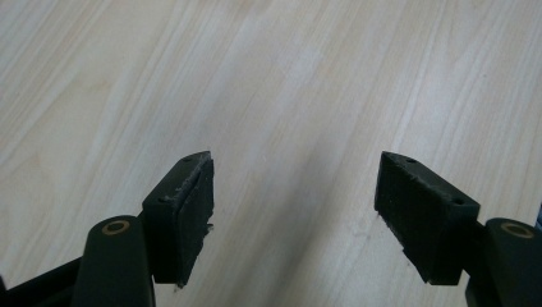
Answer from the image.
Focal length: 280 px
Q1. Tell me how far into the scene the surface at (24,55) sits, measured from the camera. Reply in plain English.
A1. The surface at (24,55) has a depth from the camera of 6.1 in.

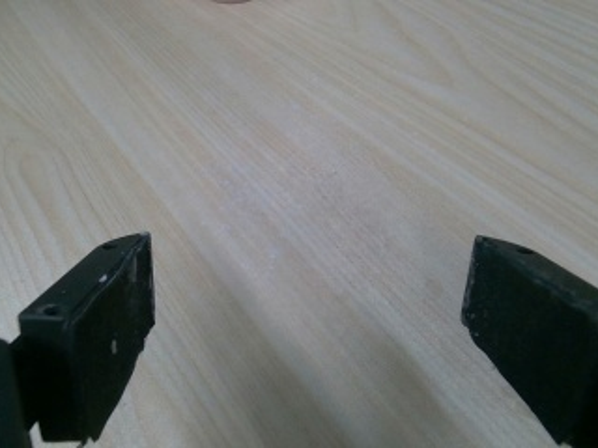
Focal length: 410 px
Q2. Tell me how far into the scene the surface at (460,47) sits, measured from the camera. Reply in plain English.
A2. The surface at (460,47) has a depth from the camera of 7.7 in.

